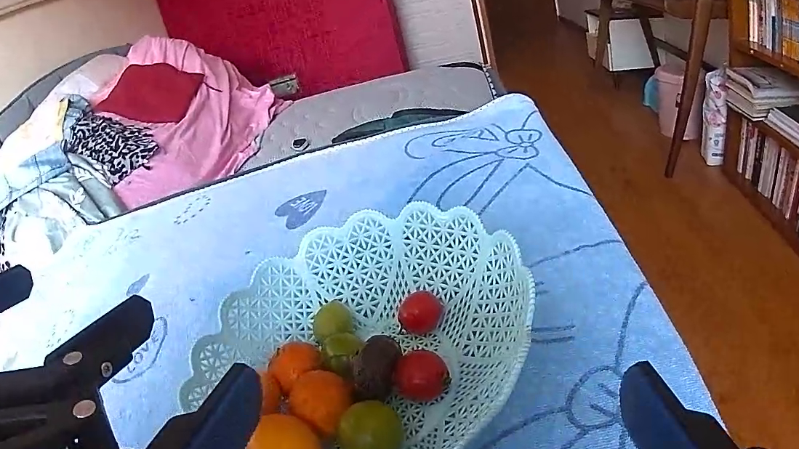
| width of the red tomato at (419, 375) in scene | 2.9 centimeters |
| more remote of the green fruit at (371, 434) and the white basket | the white basket |
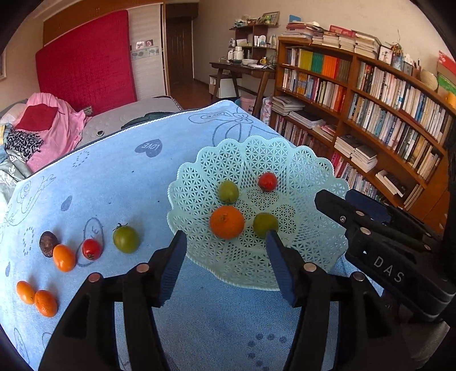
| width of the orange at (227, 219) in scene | 3.9 centimeters |
